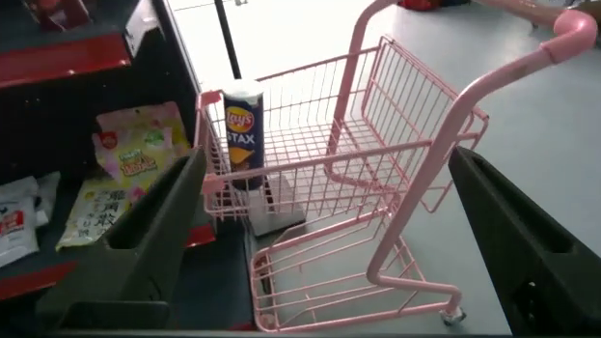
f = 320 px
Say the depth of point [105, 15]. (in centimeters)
Point [105, 15] sits about 47.4cm away.
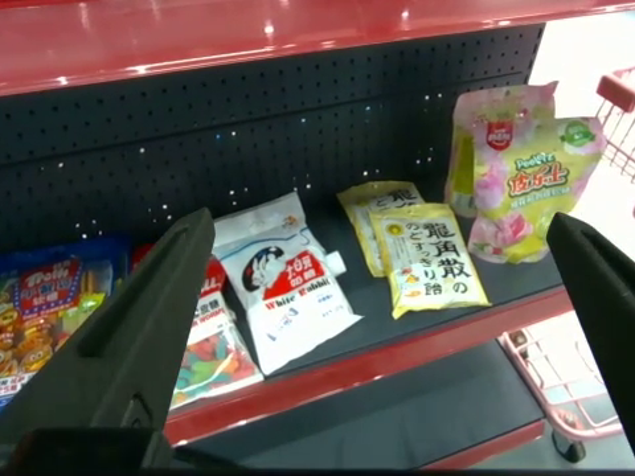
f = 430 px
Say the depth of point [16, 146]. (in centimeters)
Point [16, 146] sits about 55.0cm away.
